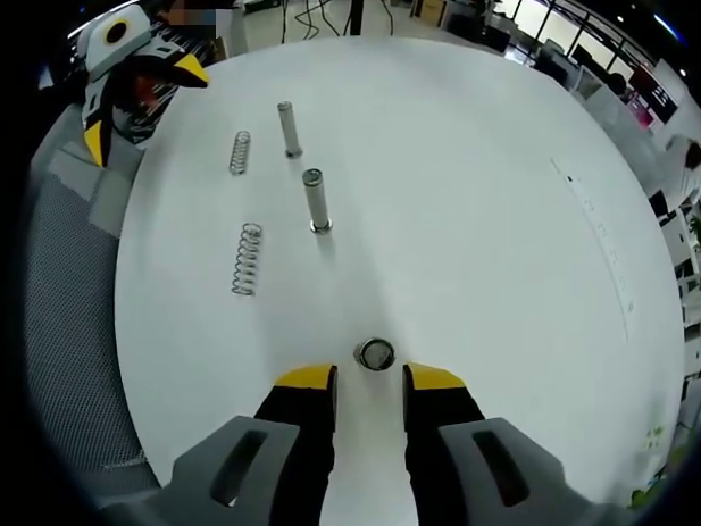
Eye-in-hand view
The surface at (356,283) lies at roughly 16.8 centimeters from the camera.
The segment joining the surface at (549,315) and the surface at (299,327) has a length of 21.3 centimeters.
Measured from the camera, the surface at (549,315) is 15.9 centimeters away.
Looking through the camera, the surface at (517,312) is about 16.1 centimeters away.
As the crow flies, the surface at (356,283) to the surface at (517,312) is 13.5 centimeters.
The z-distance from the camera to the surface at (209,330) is 15.2 centimeters.
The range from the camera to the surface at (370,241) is 18.0 centimeters.
